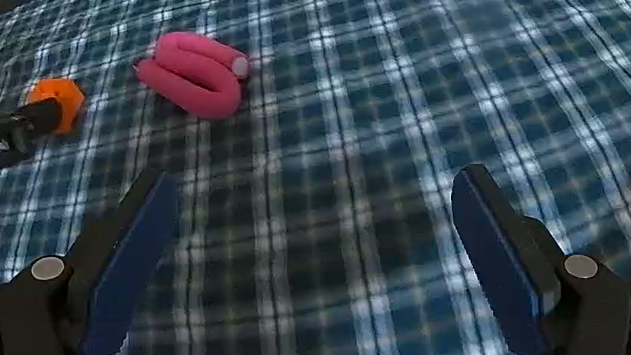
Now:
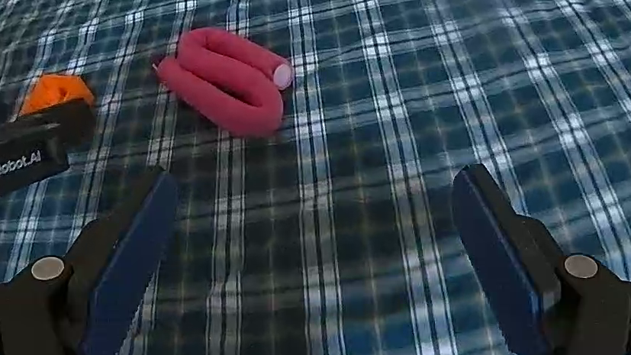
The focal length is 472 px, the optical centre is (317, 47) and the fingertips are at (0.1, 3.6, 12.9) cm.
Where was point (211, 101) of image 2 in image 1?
[183, 92]
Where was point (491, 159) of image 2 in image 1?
[417, 124]
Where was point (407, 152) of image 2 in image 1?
[344, 123]
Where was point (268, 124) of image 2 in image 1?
[230, 108]
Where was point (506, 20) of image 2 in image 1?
[437, 8]
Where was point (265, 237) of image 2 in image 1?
[224, 198]
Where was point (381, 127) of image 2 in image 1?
[323, 104]
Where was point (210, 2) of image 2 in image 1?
[183, 12]
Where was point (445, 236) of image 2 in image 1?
[374, 192]
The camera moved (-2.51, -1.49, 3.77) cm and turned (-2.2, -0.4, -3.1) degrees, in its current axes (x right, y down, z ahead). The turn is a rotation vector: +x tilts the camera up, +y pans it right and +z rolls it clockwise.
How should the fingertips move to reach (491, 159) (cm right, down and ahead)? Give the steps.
In image 1: (417, 124)
Lens distortion: too large to triangulate
Estimated depth ≈ 18.4 cm
Right of the camera ≈ 7.3 cm
Down from the camera ≈ 4.7 cm
Offset = (right, down, depth) - fingertips = (7.3, 4.7, 18.4) - (0.1, 3.6, 12.9) = (7.2, 1.1, 5.5) cm
Between the fingers? no
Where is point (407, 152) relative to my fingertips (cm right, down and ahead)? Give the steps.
In image 1: (344, 123)
Lens distortion: small
With the camera's turn undone = (344, 123) rotated by (2.2, 0.4, 3.1) degrees = (344, 106)
Shift in x = 344 - 407 = -63 px
Pixels from centre = 344 - 317 = 27 px
Depth = (focal length * move right - pixels from centre * move ahead) / shift = (472 * (-2.51) - 27 * 3.77) / (-63) = (-1184.72 - 101.79) / (-63) = -1286.51 / (-63) = 20.4 cm
Right of the camera ≈ 4.0 cm
Down from the camera ≈ 4.6 cm
Offset = (right, down, depth) - fingertips = (4.0, 4.6, 20.4) - (0.1, 3.6, 12.9) = (3.9, 1.0, 7.5) cm
Between the fingers? no
